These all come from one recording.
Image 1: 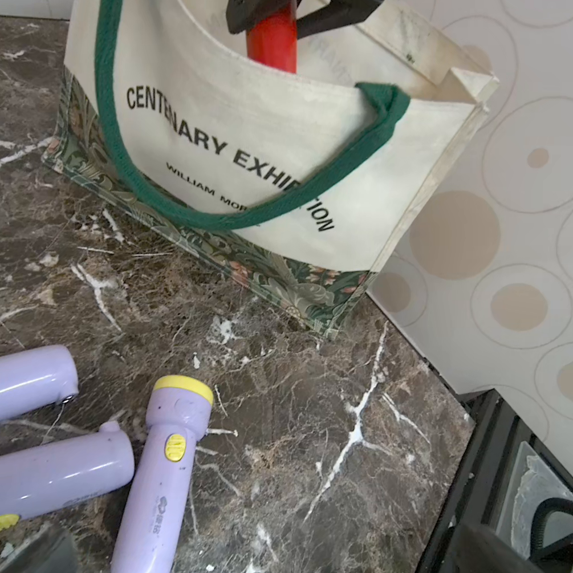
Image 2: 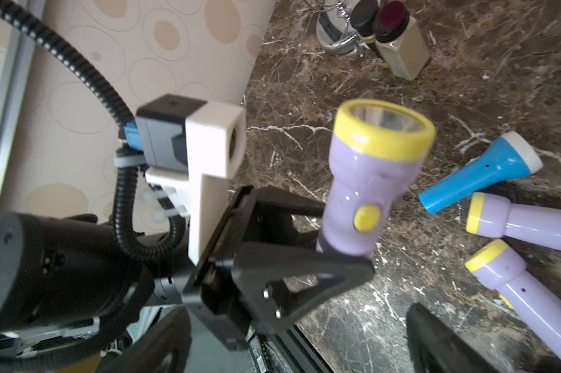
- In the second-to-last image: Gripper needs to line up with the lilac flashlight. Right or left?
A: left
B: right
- A: left
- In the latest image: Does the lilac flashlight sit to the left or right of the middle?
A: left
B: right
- B: right
